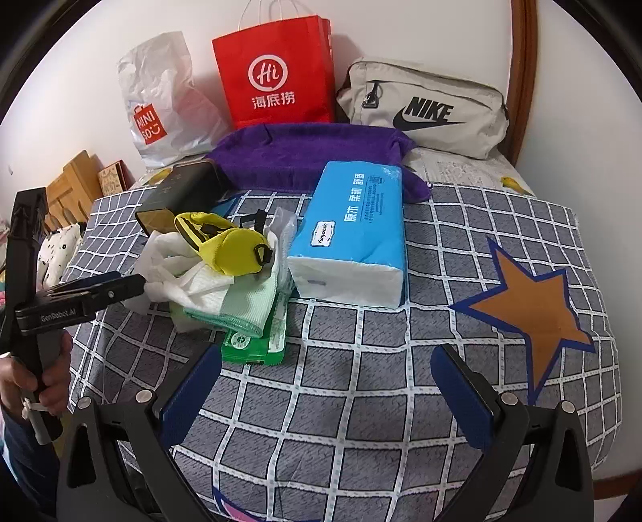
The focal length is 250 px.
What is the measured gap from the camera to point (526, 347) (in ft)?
0.509

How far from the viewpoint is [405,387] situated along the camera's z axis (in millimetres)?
148

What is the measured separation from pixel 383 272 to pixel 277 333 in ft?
0.303

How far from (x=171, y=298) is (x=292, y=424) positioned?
0.437ft

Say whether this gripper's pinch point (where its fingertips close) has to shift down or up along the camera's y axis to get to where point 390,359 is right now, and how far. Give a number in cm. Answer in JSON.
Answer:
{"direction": "down", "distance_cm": 2.9}

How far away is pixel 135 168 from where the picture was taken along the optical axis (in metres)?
0.647

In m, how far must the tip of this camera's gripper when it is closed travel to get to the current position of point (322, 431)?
0.068

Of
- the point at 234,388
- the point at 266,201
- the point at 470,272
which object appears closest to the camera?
the point at 234,388

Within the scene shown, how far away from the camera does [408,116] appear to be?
0.373 metres

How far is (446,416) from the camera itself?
0.138 metres

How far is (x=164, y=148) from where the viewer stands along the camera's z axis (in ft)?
1.385

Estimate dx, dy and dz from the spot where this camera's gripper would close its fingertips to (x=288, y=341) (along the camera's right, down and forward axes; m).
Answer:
(-0.032, 0.019, 0.066)

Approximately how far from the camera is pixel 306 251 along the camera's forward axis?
0.593ft

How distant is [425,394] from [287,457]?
102 mm

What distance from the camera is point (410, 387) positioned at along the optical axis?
0.146m

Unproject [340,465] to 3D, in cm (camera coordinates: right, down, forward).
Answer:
(0.9, 12.2, 12.2)

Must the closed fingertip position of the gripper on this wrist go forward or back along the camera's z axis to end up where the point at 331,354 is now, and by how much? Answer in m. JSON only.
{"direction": "forward", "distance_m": 0.057}

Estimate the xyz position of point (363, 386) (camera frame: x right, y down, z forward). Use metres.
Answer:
(0.027, 0.082, 0.165)

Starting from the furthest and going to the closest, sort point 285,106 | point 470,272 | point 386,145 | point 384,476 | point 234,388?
point 285,106 > point 386,145 > point 470,272 > point 234,388 > point 384,476

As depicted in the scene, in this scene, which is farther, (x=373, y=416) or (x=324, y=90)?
(x=324, y=90)

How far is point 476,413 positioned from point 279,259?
0.186 meters

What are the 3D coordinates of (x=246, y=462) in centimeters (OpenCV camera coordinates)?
(-5.6, 13.2, 12.9)

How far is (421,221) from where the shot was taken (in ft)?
0.892

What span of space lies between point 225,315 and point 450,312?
18.4 cm

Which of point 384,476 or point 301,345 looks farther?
point 301,345

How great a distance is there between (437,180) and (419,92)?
19.1cm

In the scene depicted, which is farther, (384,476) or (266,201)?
(266,201)
